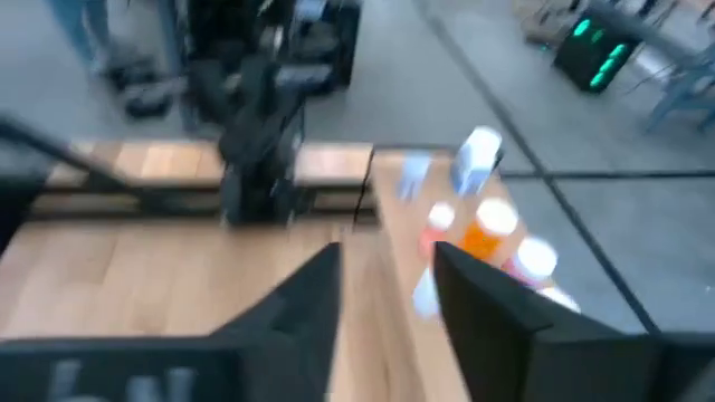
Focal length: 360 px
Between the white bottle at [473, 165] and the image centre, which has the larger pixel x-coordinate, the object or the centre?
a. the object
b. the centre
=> a
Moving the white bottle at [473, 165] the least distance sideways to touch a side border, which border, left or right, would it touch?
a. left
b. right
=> b
